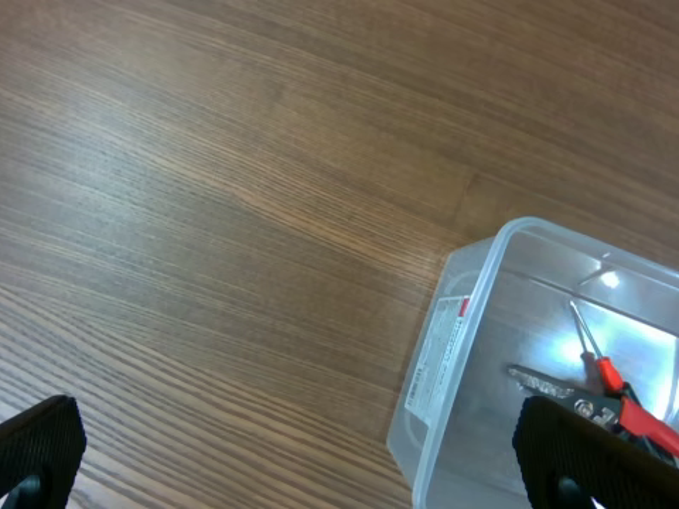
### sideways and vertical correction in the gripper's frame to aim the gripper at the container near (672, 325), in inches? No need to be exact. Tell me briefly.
Shift 12 inches to the right and 6 inches down.

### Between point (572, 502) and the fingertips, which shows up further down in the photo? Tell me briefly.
Point (572, 502) is further down in the photo.

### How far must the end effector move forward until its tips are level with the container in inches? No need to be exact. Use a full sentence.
The gripper's remaining advance to be level with the container is 9 inches.

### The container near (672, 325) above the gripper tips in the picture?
Yes.

